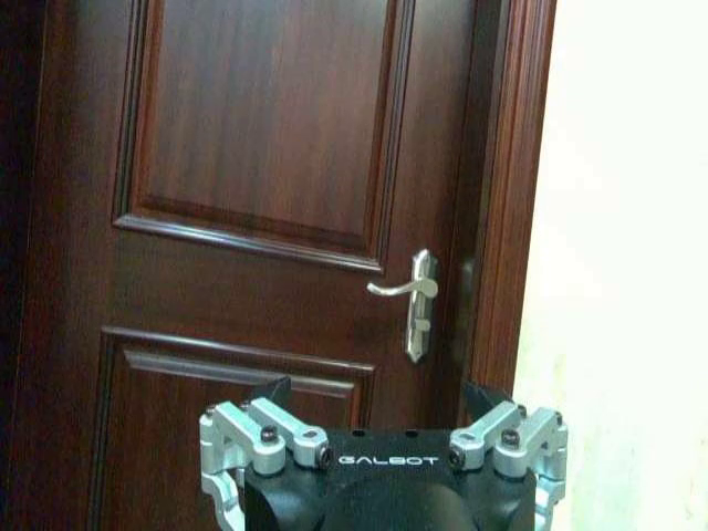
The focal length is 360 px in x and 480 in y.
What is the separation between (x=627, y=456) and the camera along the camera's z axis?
0.593 meters

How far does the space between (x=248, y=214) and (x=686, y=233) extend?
71.9 cm

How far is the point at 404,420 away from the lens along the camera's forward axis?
0.632 meters

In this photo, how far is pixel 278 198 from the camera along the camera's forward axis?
603 mm

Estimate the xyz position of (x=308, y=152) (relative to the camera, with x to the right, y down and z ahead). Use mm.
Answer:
(-87, -143, 609)

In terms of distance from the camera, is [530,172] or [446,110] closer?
[530,172]

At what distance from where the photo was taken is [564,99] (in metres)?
0.566

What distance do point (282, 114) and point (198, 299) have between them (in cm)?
26.6

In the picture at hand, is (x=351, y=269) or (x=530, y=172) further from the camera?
(x=351, y=269)

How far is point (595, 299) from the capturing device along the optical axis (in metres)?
0.578

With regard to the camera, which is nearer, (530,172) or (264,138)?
(530,172)

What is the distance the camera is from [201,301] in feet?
1.926

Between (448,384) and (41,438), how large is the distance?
0.646 m

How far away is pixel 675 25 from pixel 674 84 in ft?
0.227

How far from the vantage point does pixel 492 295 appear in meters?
0.539

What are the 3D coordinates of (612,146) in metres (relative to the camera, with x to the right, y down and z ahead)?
(0.402, -0.142, 0.575)

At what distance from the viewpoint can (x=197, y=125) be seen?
58.7 cm

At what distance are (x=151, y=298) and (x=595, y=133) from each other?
2.411ft

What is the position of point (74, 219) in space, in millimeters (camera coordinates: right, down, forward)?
(-448, -54, 565)

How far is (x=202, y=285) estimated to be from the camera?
587mm

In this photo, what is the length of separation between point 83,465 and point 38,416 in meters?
0.088
